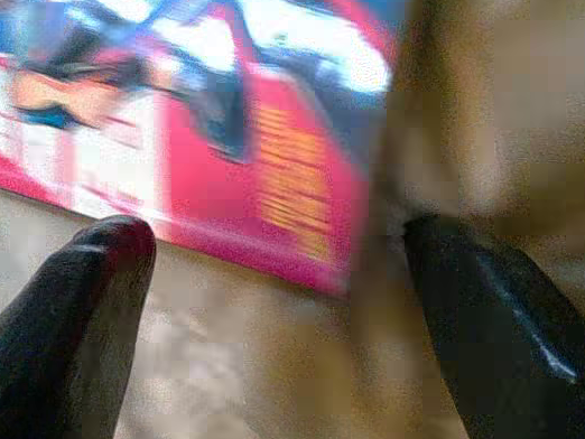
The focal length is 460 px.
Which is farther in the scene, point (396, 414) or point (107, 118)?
point (107, 118)

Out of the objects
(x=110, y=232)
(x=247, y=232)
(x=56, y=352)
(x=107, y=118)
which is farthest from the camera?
(x=107, y=118)

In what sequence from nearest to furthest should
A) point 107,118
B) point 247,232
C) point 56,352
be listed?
point 56,352, point 247,232, point 107,118

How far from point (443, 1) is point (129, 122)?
84mm

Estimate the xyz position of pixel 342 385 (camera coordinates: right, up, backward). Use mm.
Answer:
(12, -39, -106)

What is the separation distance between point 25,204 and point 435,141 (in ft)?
0.474

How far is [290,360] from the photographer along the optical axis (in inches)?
4.31

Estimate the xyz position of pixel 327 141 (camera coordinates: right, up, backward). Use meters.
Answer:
(0.007, 0.016, -0.093)

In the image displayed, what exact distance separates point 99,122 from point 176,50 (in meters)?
0.034

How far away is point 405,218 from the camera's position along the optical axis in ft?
0.318

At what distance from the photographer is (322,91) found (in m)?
0.093

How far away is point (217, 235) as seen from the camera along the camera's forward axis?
0.106m

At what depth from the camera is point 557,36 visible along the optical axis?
3.14 inches

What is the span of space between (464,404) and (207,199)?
0.228ft

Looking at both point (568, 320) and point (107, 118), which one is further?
point (107, 118)

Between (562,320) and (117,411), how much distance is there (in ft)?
0.240

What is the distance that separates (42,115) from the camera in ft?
0.469

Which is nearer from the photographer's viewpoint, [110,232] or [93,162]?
[110,232]

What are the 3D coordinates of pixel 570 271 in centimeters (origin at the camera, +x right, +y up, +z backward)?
(5.4, -1.0, -8.8)

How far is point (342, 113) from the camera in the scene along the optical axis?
0.091m

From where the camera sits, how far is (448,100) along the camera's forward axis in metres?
0.089

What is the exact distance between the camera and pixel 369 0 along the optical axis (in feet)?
0.287

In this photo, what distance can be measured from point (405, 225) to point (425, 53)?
3.6cm
